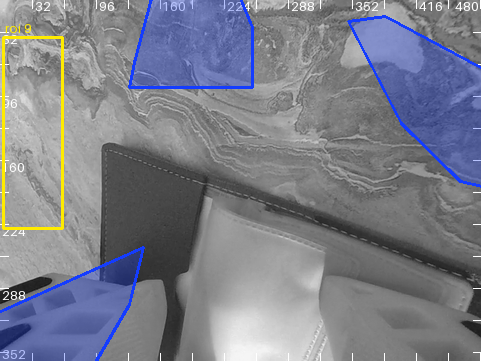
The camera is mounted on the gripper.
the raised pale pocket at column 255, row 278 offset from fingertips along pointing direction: 1 centimetre
